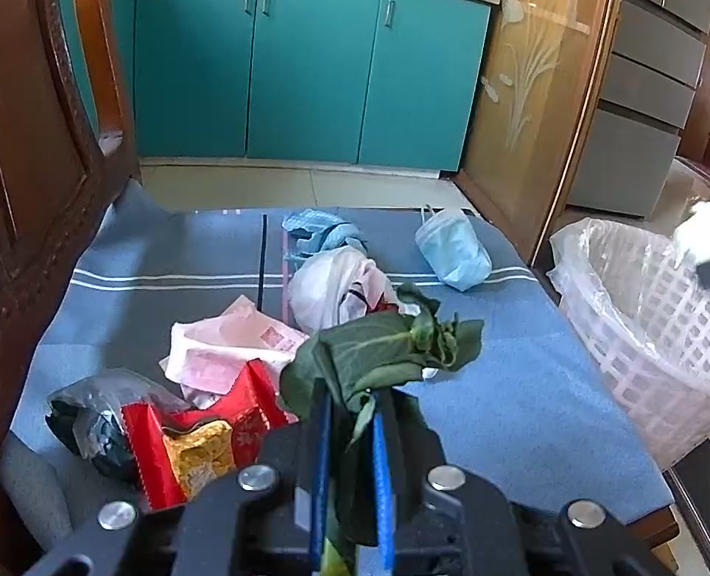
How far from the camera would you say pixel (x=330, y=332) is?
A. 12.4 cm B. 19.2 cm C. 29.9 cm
A

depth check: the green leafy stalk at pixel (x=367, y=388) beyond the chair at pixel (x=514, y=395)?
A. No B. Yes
A

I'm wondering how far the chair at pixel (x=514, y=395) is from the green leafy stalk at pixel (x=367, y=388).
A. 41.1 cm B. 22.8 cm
B

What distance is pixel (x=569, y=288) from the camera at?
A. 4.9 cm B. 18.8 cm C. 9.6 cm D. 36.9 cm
D

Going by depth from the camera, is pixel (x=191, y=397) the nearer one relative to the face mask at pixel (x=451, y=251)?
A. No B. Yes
B

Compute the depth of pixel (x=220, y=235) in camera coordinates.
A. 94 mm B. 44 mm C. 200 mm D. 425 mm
D

